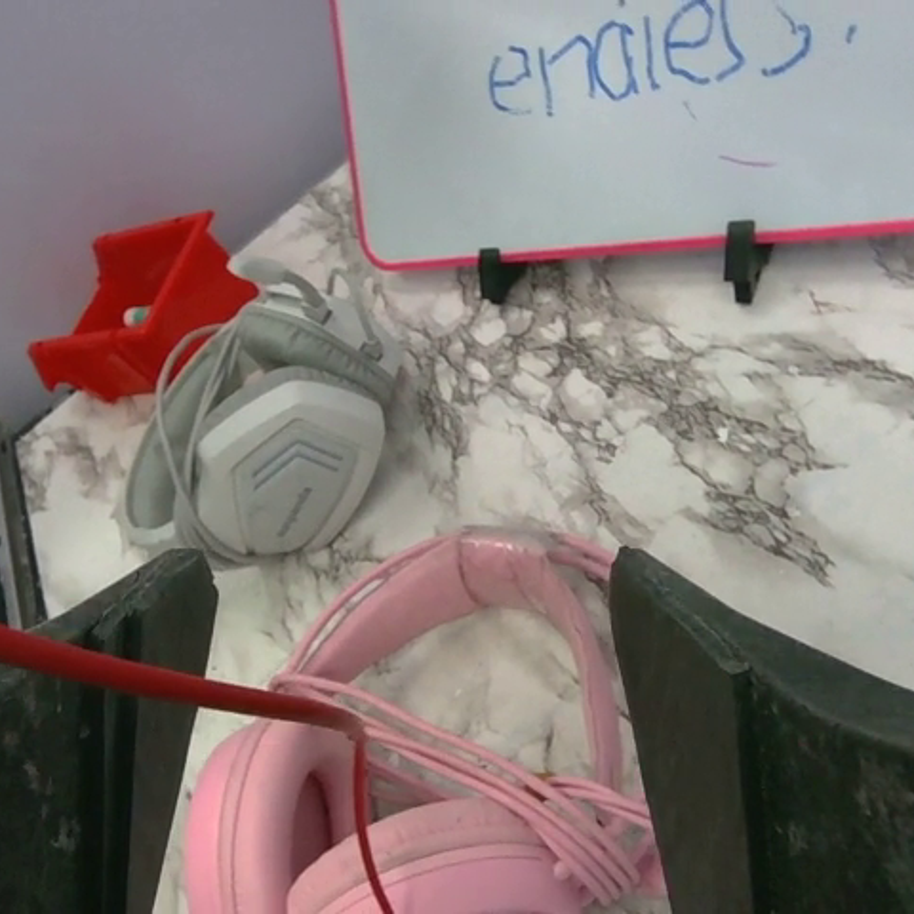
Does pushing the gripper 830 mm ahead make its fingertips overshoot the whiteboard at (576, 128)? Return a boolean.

true

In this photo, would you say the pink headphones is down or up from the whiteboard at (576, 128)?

down

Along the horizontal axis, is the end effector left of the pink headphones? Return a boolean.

true

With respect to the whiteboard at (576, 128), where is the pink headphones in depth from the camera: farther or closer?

closer

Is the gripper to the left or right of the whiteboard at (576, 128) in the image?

left

